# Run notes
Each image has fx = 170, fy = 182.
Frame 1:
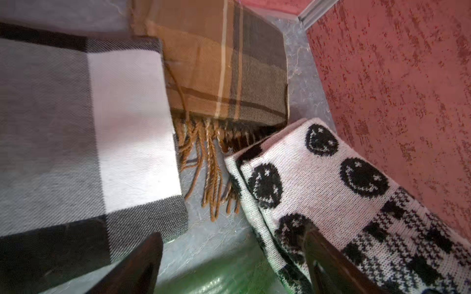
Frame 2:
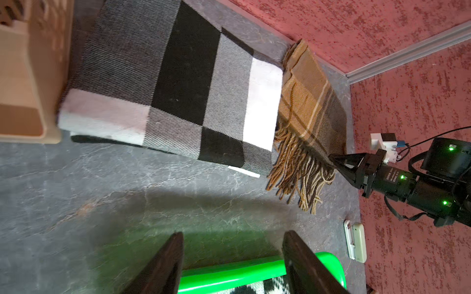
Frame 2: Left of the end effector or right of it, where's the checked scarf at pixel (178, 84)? left
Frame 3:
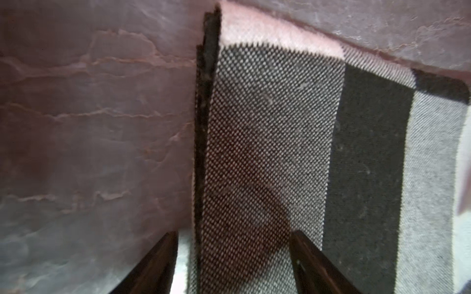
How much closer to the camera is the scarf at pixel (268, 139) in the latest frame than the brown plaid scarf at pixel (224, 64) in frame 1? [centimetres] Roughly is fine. 17 cm
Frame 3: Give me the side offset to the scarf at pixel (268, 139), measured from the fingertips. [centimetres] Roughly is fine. 2 cm right
